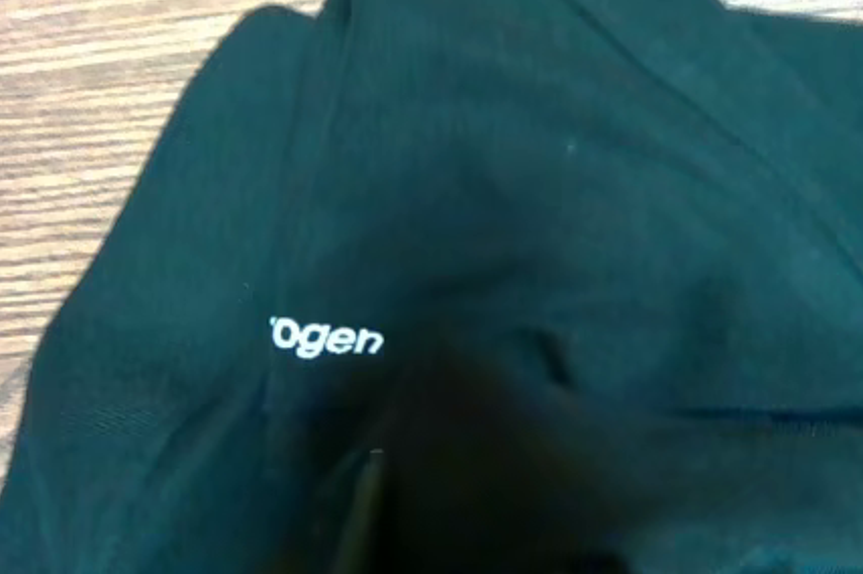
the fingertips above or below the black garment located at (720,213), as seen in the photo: Below
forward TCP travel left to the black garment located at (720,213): 9 centimeters
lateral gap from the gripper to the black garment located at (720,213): Right 7 centimeters
